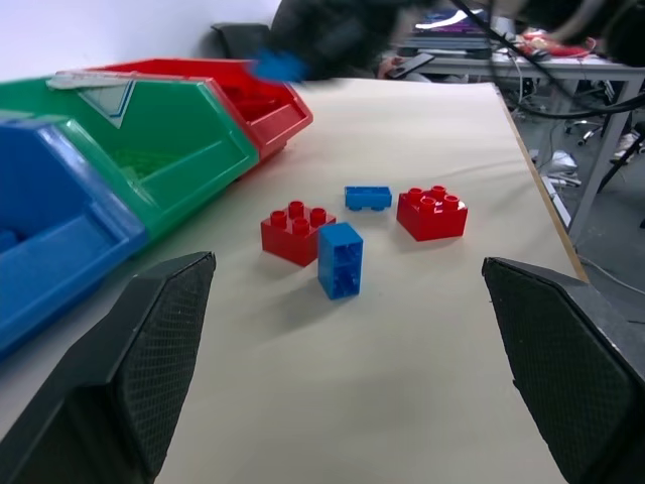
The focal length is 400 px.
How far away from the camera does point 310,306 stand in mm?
204

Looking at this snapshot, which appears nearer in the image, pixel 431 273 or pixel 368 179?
pixel 431 273

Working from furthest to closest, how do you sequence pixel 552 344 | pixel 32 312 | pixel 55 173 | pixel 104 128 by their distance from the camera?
pixel 104 128
pixel 55 173
pixel 32 312
pixel 552 344

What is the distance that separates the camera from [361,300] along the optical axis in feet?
0.681

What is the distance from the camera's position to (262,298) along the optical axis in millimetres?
209

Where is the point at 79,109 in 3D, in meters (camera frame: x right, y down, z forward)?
(-0.206, -0.114, 0.333)

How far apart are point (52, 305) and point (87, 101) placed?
243 millimetres

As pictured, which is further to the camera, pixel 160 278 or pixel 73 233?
pixel 73 233

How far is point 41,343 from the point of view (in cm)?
17.7

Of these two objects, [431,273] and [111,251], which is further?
[431,273]

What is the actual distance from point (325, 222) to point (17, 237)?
17.0cm

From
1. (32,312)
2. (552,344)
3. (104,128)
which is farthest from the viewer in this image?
(104,128)

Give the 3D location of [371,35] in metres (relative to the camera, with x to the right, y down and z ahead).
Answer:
(0.032, -0.131, 0.248)

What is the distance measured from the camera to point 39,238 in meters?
0.162

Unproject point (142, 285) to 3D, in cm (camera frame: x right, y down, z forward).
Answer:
(-3.3, 0.8, 7.4)

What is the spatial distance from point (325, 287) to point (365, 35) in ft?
0.527

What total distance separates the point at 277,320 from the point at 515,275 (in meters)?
0.129

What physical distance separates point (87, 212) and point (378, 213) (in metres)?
0.188

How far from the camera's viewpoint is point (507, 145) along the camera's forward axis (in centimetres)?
41.9

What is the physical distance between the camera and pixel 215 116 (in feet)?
0.973

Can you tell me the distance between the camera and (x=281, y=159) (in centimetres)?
39.1

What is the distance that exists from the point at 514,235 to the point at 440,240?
0.051 metres

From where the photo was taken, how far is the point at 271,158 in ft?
1.292
